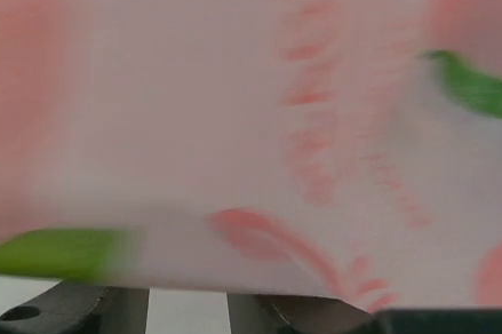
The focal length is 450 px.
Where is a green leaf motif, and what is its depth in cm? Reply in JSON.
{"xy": [480, 93], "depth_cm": 18.4}
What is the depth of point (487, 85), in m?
0.183
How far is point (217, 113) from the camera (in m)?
0.189
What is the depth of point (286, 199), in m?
0.186
